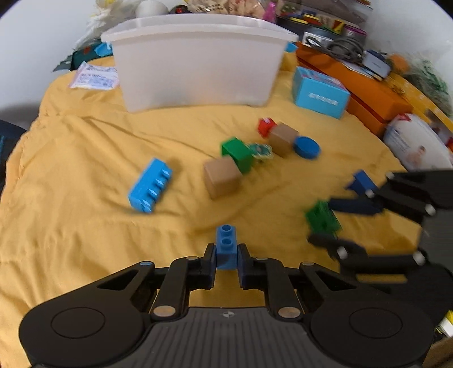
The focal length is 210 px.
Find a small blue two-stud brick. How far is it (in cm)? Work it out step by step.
Location: (225, 246)
Opposite edges: (226, 224), (227, 270)
Apparent span = sqrt((227 - 226)**2 + (270 - 224)**2) = 46 px
True span ~ 3.2 cm
Distance from the camera = focal length * true span / apparent span = 210 * 3.2 / 46 = 14.6 cm
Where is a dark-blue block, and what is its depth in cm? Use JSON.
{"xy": [361, 181], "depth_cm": 20.5}
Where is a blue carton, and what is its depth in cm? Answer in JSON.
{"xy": [320, 93], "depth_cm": 31.8}
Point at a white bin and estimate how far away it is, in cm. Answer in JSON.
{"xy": [198, 65], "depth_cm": 24.2}
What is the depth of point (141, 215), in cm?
18.4
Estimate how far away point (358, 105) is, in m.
0.34
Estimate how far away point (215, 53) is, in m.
0.23
